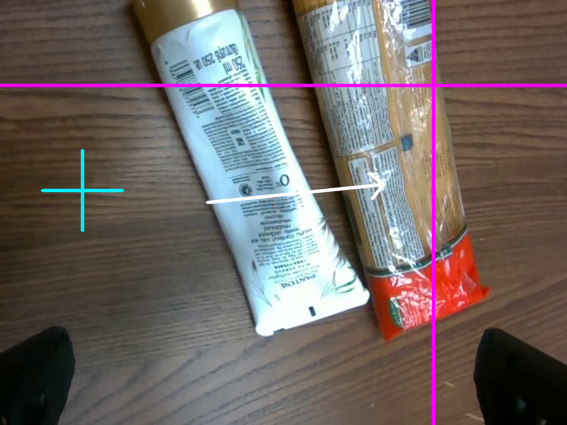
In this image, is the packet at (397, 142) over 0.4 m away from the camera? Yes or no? No.
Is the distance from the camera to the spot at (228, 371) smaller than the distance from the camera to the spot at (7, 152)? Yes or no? No.
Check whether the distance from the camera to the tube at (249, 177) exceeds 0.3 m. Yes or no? No.
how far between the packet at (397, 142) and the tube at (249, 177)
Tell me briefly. roughly 0.093 m
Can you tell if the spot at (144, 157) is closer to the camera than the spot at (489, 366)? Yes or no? No.
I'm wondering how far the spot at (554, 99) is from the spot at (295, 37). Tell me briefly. That's roughly 0.230 m.
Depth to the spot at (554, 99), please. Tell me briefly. Approximately 0.318 m.
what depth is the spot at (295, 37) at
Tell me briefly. Around 0.231 m.
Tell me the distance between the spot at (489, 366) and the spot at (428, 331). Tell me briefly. Somewhere around 0.255 m.
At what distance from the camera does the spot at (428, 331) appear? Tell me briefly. That's 0.318 m.
